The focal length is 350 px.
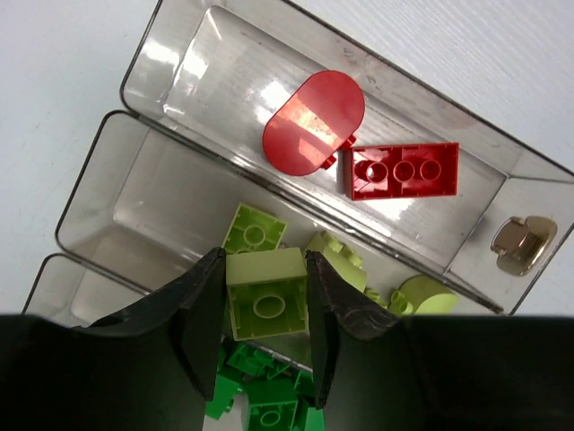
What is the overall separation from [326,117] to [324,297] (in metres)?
0.126

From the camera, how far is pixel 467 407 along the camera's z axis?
29mm

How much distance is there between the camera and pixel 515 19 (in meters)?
0.215

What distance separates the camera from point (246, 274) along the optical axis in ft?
0.439

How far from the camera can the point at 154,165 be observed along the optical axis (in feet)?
0.749

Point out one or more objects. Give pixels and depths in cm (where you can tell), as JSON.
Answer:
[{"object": "clear compartment tray", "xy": [144, 66]}, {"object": "lime brick", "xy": [269, 305], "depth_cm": 14.1}, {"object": "red brick", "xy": [401, 171], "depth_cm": 21.3}, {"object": "small brassy clasp", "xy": [523, 245], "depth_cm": 19.7}]

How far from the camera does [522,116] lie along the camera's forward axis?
0.227 m

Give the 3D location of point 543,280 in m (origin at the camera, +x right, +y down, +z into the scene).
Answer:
(0.190, 0.045, 0.251)

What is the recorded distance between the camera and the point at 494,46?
218 millimetres

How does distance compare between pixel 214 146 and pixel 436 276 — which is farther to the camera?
pixel 214 146

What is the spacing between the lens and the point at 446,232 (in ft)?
0.792

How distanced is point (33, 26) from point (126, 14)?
2.25 inches

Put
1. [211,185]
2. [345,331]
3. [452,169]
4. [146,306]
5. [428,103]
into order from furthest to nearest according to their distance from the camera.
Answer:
[211,185]
[452,169]
[428,103]
[146,306]
[345,331]

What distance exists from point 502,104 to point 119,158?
0.242 metres

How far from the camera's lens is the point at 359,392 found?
58 mm

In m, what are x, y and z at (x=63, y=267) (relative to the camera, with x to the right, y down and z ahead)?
(-0.120, 0.027, 0.194)
